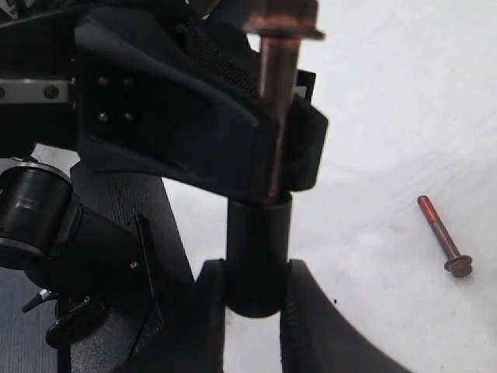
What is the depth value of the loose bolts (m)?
~0.305 m
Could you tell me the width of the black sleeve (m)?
~0.017 m
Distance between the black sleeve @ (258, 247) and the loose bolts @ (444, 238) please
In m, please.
~0.257 m
